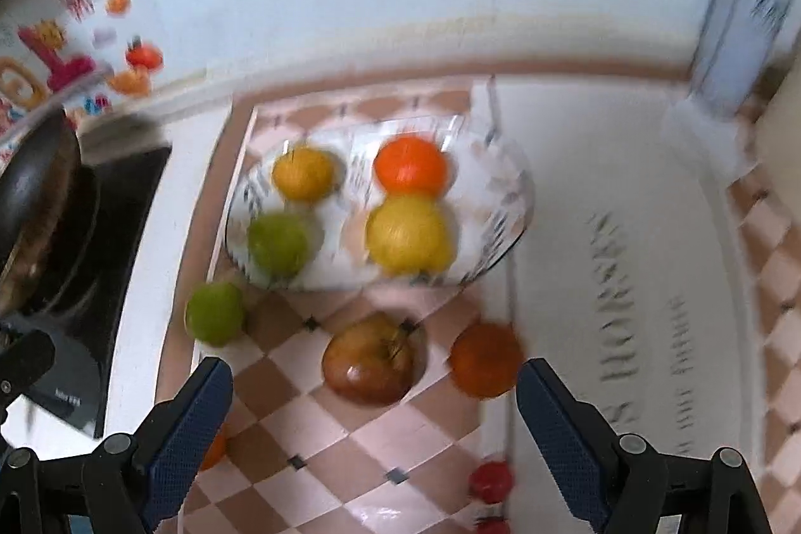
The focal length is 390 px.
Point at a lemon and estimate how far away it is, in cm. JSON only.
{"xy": [405, 232], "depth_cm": 27.5}
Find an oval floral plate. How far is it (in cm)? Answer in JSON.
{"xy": [489, 197], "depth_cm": 32.6}
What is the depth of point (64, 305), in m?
0.395
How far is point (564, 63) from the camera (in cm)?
37.8
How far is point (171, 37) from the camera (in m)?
0.393
